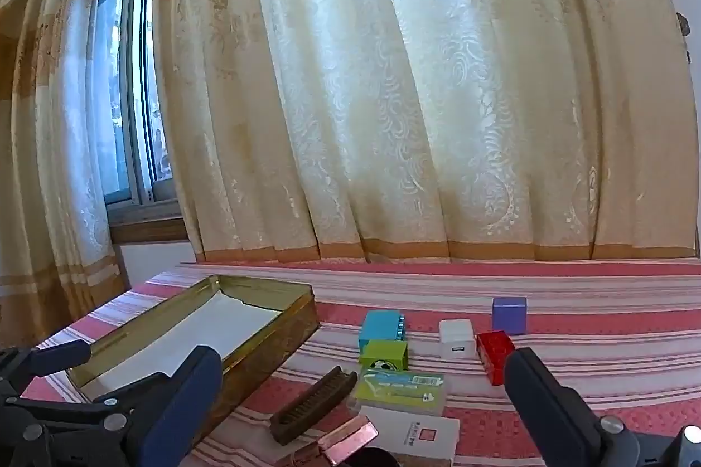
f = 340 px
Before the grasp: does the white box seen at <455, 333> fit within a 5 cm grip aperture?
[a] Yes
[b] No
a

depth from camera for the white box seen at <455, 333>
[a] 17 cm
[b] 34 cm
b

